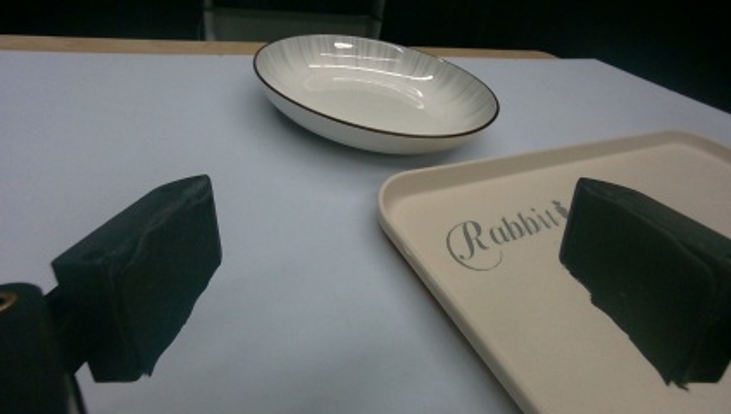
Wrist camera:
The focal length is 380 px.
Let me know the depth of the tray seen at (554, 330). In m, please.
0.159 m
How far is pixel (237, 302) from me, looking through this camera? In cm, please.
14.5 cm
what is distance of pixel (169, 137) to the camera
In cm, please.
22.2 cm
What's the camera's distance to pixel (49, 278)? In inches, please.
5.4 in
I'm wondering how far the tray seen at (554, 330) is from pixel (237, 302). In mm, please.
132 mm
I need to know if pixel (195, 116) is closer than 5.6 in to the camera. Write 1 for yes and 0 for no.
0
